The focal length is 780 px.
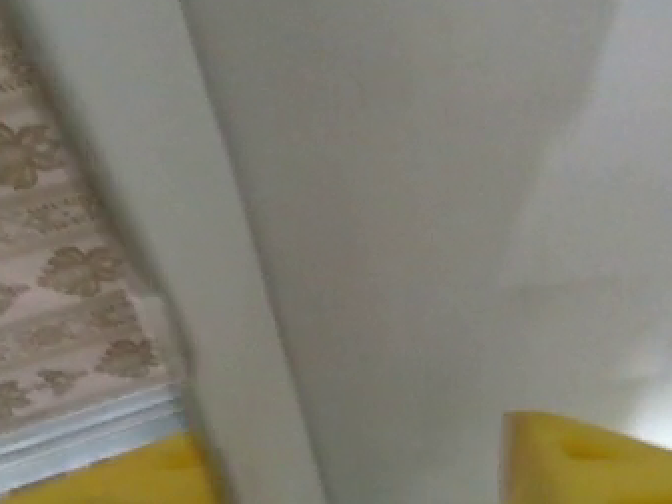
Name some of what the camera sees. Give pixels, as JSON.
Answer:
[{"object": "white wall", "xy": [234, 281]}]

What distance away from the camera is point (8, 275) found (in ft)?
2.190

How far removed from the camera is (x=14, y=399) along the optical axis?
0.794m

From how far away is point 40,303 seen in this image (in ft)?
2.308

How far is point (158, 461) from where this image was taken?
85 millimetres

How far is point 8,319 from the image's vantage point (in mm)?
707

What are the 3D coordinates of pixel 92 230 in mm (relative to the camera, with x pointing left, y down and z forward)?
(199, -19, 653)

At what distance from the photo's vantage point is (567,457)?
0.081 metres

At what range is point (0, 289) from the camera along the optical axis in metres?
0.677

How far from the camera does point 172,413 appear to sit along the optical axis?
2.752 ft
